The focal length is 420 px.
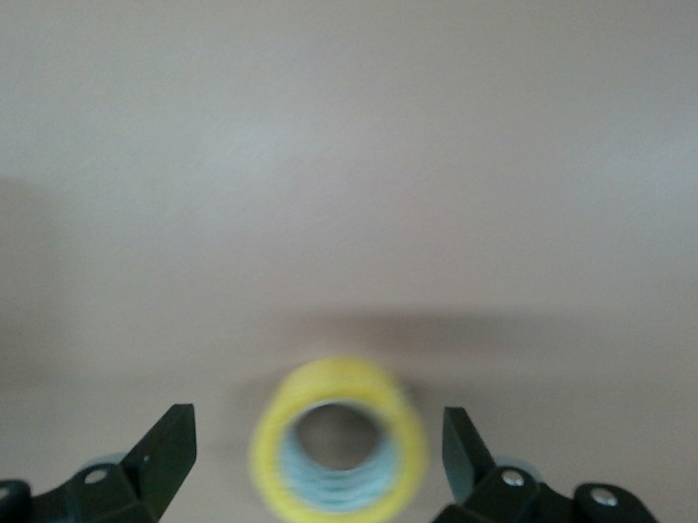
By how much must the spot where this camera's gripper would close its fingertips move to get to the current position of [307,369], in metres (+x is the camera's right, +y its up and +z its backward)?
(-0.022, -0.019, -0.146)

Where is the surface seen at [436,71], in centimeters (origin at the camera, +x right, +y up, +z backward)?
(6.3, 14.1, -30.9)

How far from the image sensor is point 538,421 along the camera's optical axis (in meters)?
0.323

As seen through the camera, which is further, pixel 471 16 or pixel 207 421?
pixel 207 421

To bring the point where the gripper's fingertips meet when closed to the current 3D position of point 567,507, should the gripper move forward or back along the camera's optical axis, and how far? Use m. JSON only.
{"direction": "back", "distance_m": 0.064}

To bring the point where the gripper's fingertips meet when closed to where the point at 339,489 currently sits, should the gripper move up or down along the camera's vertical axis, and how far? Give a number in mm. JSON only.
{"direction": "down", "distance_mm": 97}

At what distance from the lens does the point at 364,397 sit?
0.272 meters

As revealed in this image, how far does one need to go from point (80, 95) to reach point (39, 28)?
0.177 feet

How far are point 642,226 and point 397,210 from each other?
0.184m

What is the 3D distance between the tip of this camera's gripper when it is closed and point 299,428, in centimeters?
17.9

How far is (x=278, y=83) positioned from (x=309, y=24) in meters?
0.048

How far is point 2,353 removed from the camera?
12.76 inches

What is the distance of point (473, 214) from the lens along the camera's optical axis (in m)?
0.316

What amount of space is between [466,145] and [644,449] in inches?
10.76

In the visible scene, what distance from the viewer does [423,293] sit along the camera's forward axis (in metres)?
0.323

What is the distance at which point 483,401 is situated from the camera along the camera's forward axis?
32.5 cm

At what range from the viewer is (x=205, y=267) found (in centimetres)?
32.2

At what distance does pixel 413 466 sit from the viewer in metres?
0.277

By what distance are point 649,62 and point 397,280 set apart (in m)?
0.242

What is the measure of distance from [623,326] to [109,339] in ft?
1.292

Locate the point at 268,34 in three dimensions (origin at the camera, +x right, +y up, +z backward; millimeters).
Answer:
(-61, 168, -307)

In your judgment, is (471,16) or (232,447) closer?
(471,16)

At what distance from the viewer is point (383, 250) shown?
32.0 cm

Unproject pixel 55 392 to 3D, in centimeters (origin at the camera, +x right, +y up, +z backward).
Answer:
(-23.2, -10.1, -32.6)
